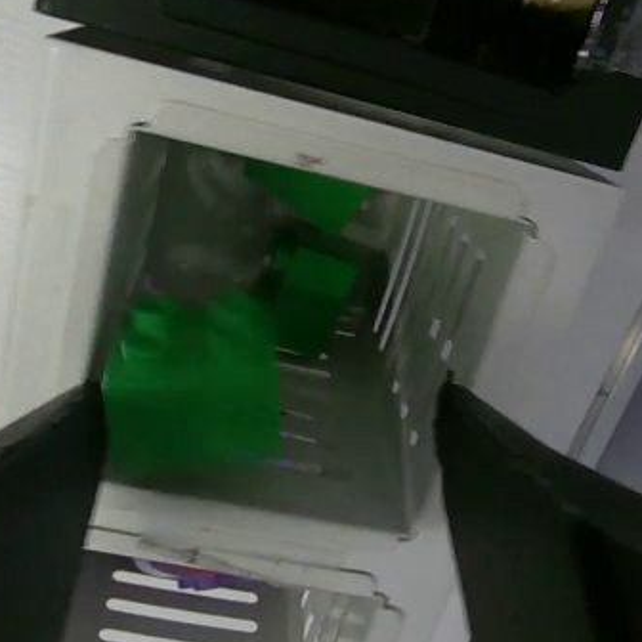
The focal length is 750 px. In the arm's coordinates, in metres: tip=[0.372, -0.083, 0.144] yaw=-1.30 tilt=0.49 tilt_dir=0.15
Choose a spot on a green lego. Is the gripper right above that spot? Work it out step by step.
Green lego: pixel (188, 396)
Going straight down, the gripper lands at: (267, 398)
Error right in the picture ≈ -0.016 m
Error up in the picture ≈ 0.002 m
Picture right, in the arm's axes = (cos(yaw), sin(yaw)) = (cos(-1.30), sin(-1.30)) = (0.267, -0.964)
Picture up, in the arm's axes = (-sin(yaw), cos(yaw)) = (0.964, 0.267)
Move = error right × picture right + error up × picture up = -0.016 × (0.267, -0.964) + 0.002 × (0.964, 0.267) = (-0.002, 0.016) m
New position = tip + move = (0.372, -0.083) + (-0.002, 0.016) = (0.370, -0.067) m
Distance to move = √((-0.002)² + 0.016²) = 0.016 m
Lined up (within 0.02 m)? 0.016 < 0.02, so yes
